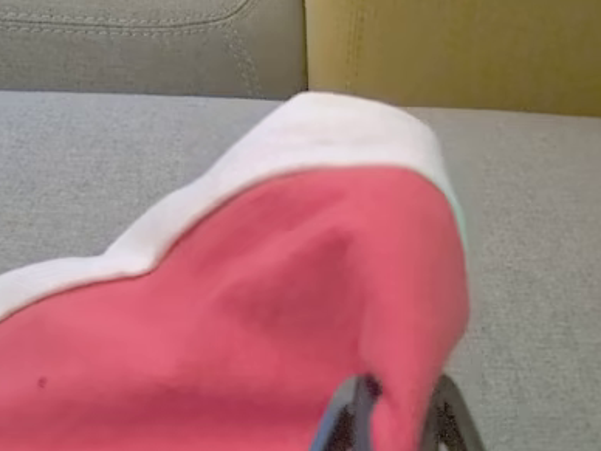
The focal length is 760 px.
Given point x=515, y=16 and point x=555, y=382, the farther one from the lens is point x=515, y=16.
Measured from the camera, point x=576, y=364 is 0.261 m away.
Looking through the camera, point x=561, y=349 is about 0.267 m away.
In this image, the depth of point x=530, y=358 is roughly 0.262 m.
